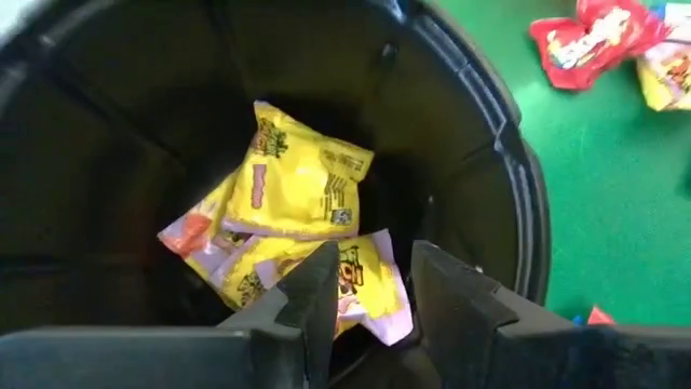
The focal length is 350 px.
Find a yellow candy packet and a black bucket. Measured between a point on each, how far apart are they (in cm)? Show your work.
Yellow candy packet: pixel (303, 169), depth ~ 19.6 cm
Black bucket: pixel (135, 77), depth ~ 14.0 cm
Offset in the image plane ~ 6.9 cm
Depth offset = 19.6 - 14.0 = 5.6 cm
Total distance = sqrt(offset in the image plane**2 + depth offset**2) = sqrt(6.9**2 + 5.6**2) = 8.9 cm
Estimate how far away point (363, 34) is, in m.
0.14
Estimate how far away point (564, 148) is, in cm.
26.5
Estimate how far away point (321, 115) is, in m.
0.21
